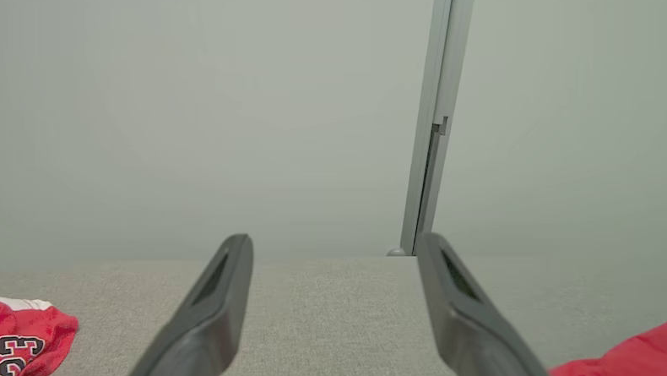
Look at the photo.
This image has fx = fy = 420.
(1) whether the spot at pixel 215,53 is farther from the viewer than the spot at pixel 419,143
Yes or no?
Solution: No
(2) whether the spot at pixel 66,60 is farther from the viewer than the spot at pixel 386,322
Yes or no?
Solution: Yes
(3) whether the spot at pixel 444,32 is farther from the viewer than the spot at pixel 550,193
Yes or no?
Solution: No
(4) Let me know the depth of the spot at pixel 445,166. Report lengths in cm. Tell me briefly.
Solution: Maybe 79.5 centimeters.
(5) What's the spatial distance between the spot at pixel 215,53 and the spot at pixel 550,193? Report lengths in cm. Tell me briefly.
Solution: It comes to 69.2 centimeters.
